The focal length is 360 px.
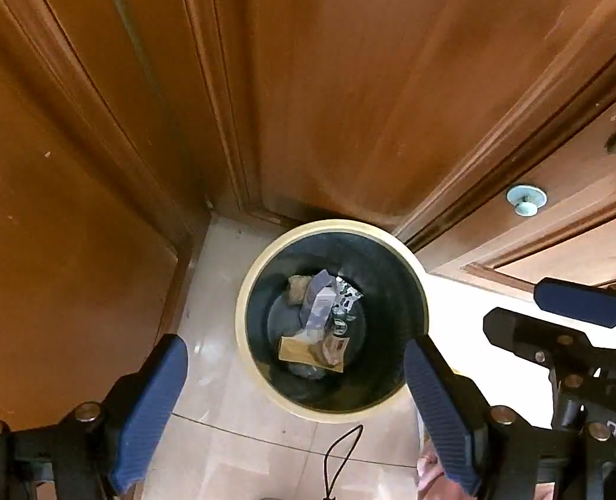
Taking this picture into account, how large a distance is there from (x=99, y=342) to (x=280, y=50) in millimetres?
295

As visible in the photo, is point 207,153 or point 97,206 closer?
point 97,206

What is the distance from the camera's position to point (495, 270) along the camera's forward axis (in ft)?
1.72

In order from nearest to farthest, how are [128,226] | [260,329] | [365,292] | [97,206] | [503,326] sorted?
1. [503,326]
2. [97,206]
3. [128,226]
4. [260,329]
5. [365,292]

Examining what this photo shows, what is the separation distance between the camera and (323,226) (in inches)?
17.19

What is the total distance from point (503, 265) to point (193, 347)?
522 millimetres

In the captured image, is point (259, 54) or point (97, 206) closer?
point (259, 54)

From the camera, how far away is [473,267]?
552 mm

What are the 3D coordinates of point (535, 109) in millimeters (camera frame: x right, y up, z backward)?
(146, 89, -186)

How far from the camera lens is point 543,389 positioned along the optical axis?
0.63 metres

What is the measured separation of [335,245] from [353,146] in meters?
0.20

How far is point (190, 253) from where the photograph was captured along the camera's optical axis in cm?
55.6

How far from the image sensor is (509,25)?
0.14 meters

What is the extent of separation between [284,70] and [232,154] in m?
0.16

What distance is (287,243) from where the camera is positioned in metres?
0.43

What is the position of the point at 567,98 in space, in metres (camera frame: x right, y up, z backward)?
(0.159, 0.091, -0.164)

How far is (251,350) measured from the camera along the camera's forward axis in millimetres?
399

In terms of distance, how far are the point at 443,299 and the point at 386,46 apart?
0.56 metres

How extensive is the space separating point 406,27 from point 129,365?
17.05 inches

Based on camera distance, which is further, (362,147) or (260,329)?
(260,329)

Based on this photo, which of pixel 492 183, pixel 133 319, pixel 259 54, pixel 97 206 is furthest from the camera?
pixel 133 319

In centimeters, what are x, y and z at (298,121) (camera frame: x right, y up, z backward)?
(-0.7, 10.6, -28.8)

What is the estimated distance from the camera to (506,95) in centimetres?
18.6
